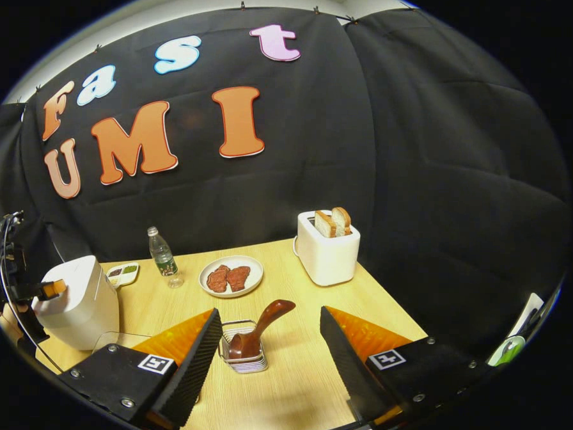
the spot at pixel (x=391, y=235) z distance from camera (centimeters) ... 74.0
deeper object, the spot at pixel (x=180, y=257) vs the spot at pixel (x=286, y=74) ... spot at pixel (x=180, y=257)
depth of the spot at pixel (x=214, y=199) (centimeters) ... 72.7
which nearer the spot at pixel (x=124, y=222) vs the spot at pixel (x=132, y=139) ... spot at pixel (x=132, y=139)
viewer distance to the spot at pixel (x=272, y=121) (centimeters) ... 65.7
